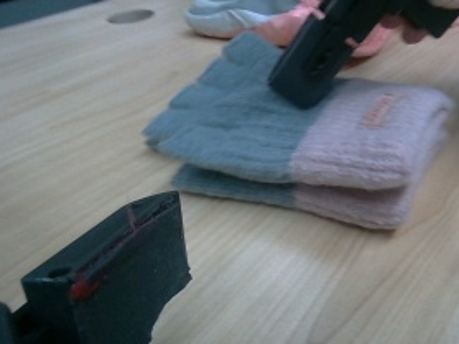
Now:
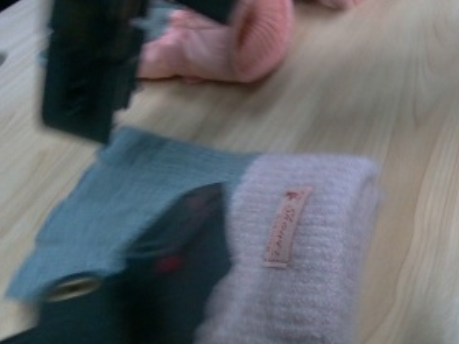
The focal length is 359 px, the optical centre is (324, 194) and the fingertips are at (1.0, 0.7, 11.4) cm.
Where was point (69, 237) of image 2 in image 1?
[197, 105]
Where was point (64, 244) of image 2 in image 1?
[192, 109]
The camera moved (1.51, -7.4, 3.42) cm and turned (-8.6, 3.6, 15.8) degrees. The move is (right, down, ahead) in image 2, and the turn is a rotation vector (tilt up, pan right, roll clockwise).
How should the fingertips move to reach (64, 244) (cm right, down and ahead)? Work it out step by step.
In image 1: (192, 109)
Lens distortion: small
Without the rotation = (192, 109) rotated by (8.6, -3.6, -15.8) degrees = (133, 93)
Parallax in y = 93 - 244 = -151 px
Pixels from centre = 93 - 194 = -101 px
Depth = (focal length · move down - pixels from centre · move ahead) / parallax = (359 · (-7.4) - (-101) · 3.42) / (-151) = (-2656.6 - (-345.42)) / (-151) = -2311.18 / (-151) = 15.3 cm
Right of the camera ≈ -11.2 cm
Down from the camera ≈ 2.2 cm
Offset = (right, down, depth) - fingertips = (-11.2, 2.2, 15.3) - (1.0, 0.7, 11.4) = (-12.2, 1.5, 3.9) cm
Is that point where the fingertips would close? no
